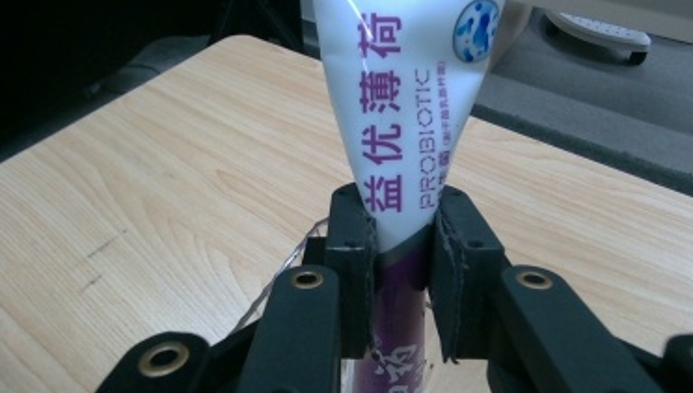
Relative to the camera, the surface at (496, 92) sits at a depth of 139 cm.
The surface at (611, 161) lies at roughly 116 cm from the camera.
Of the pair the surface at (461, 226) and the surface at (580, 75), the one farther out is the surface at (580, 75).
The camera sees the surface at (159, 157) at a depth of 35 cm.
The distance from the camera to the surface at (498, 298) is 7 cm.
